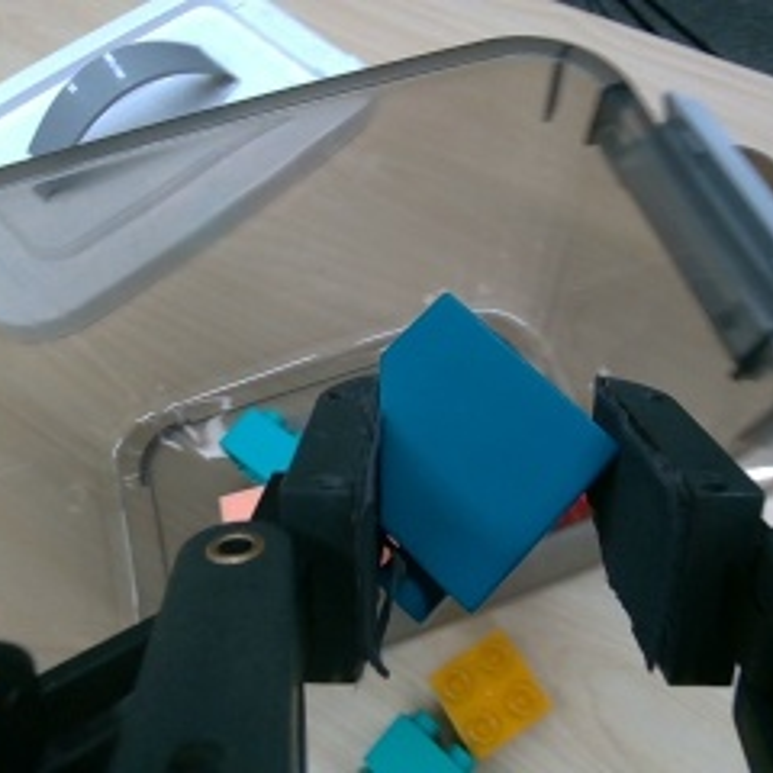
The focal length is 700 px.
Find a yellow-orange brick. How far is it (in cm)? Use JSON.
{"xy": [494, 700], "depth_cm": 23.7}
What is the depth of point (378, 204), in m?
0.266
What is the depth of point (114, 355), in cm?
28.2
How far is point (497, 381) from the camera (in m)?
0.093
